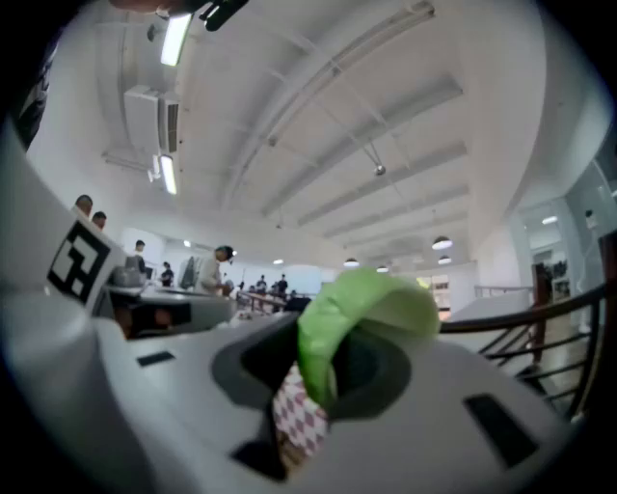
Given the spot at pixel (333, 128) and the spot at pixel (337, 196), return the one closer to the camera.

The spot at pixel (333, 128) is the nearer one.

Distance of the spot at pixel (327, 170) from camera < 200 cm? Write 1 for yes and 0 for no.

0

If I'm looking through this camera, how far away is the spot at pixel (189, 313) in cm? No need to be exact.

Roughly 10 cm.

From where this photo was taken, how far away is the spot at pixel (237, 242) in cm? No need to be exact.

423 cm.

